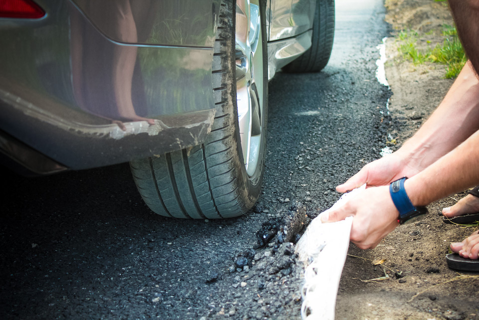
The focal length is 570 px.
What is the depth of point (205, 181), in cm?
104.9
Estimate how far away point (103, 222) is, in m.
1.171
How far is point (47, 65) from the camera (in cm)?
78.2
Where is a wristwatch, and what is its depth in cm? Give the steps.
Pixel: (405, 203)
Opposite edges: (392, 181), (415, 221)
Span in pixels = √((415 - 392)² + (221 - 181)²) = 46 px
True span ≈ 7.5 cm
Distance = focal length × true span / span in pixels = 570 × 7.5 / 46 = 92.9 cm
